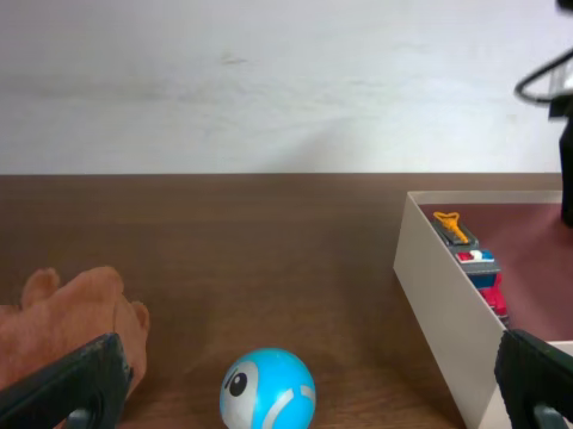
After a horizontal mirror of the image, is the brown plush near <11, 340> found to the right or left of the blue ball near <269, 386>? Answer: Right
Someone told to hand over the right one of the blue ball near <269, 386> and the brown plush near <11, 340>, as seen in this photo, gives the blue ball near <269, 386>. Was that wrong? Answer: No
